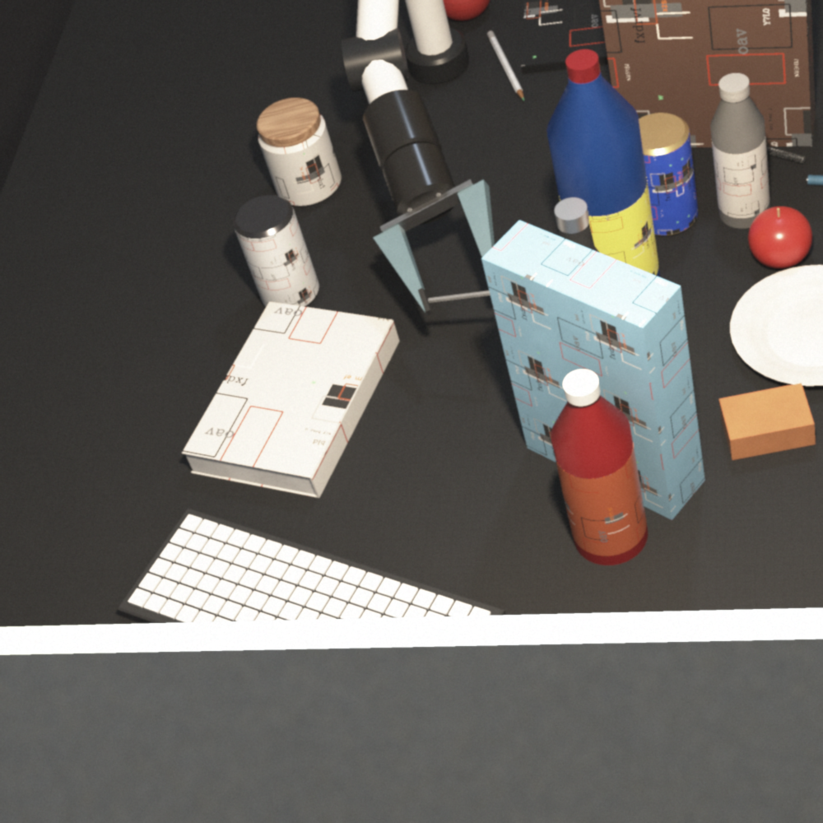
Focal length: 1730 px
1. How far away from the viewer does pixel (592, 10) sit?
Somewhere near 2.14 m.
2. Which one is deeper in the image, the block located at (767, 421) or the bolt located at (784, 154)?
The farther one is the bolt.
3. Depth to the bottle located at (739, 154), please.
Estimated at 1.77 m.
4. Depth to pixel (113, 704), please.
It's 1.11 m away.
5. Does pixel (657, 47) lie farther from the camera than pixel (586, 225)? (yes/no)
yes
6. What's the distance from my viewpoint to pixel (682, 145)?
That's 1.78 m.
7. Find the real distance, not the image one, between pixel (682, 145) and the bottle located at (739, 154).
approx 0.06 m
